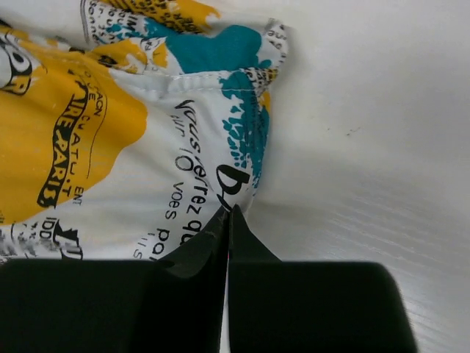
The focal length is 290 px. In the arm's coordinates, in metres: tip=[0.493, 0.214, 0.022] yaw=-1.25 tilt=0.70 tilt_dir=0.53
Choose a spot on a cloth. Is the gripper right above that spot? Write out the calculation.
Cloth: pixel (134, 102)
Going straight down, the gripper lands at: (231, 209)
Offset right in the picture: about -0.047 m
Offset up in the picture: about 0.055 m
Picture right, in the arm's axes = (cos(yaw), sin(yaw)) = (cos(-1.25), sin(-1.25)) = (0.315, -0.949)
Picture up, in the arm's axes = (-sin(yaw), cos(yaw)) = (0.949, 0.315)
Move = offset right * picture right + offset up * picture up = -0.047 * (0.315, -0.949) + 0.055 * (0.949, 0.315) = (0.037, 0.062) m
Goal = tip + move = (0.493, 0.214) + (0.037, 0.062) = (0.530, 0.276) m
Length of the move = sqrt(0.037^2 + 0.062^2) = 0.072 m
Lined up (within 0.02 m)? 0.072 >= 0.02, so no
